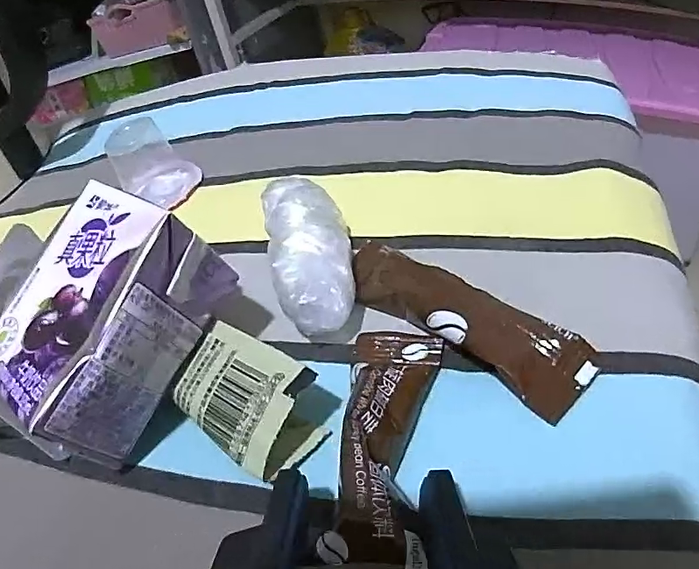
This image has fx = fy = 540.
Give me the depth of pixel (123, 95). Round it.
110 cm
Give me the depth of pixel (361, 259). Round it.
19 cm
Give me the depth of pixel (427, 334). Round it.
16 cm
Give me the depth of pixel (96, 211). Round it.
15 cm
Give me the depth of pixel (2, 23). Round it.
26 cm
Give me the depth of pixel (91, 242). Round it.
14 cm
